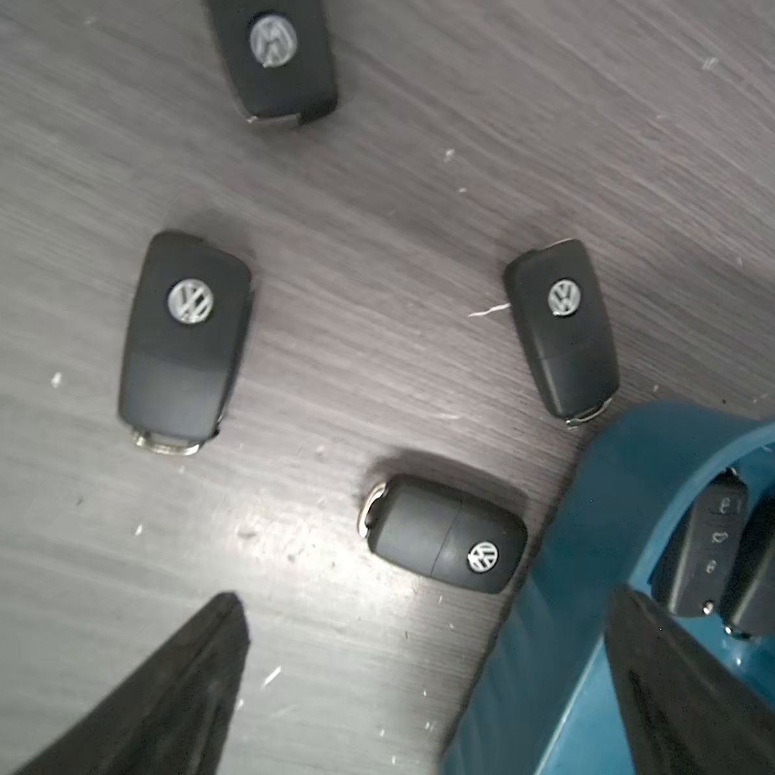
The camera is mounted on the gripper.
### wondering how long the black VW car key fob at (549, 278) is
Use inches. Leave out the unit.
2.7

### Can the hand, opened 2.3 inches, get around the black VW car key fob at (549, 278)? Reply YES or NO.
YES

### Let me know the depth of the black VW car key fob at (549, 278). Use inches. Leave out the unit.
6.3

